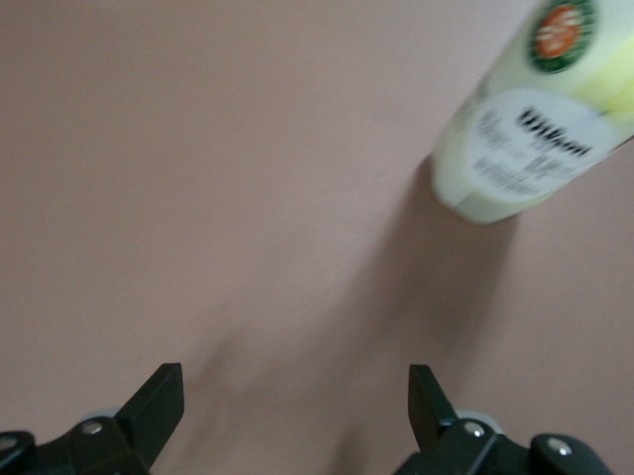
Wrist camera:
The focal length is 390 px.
sideways offset the canister vs gripper
Measure in millimeters. right 91
Estimate how far from the lens the canister is. Measure in millimeters. Just the number. 149
on the wrist cam picture how far up or down is the canister from where the fingers aim
Measure in millimeters. up 115
